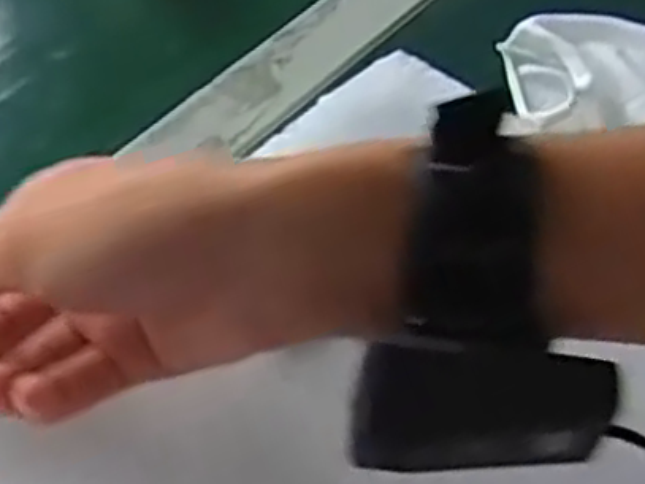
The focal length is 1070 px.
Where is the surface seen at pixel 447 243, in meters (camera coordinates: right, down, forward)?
(0.033, 0.000, 0.280)

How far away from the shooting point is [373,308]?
29.5cm

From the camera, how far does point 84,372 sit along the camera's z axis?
0.328 meters

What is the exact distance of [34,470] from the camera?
0.357m

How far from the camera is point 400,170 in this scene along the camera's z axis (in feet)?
0.926

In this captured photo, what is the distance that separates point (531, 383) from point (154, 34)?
0.314m

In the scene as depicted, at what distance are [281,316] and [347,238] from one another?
0.033 m

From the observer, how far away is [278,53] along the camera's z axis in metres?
0.522

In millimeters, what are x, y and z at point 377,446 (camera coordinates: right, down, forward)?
(15, 52, 275)

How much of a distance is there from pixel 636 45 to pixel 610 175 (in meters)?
0.206

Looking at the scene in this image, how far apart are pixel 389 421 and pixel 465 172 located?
0.068 metres

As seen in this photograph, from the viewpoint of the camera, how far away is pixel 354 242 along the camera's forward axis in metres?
0.287

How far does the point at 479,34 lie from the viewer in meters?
0.527

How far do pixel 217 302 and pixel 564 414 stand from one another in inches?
3.97

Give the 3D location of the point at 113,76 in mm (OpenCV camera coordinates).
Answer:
(-98, -79, 519)

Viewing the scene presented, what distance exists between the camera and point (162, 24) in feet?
1.740

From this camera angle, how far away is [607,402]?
28.3 cm

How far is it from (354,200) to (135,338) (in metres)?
0.093
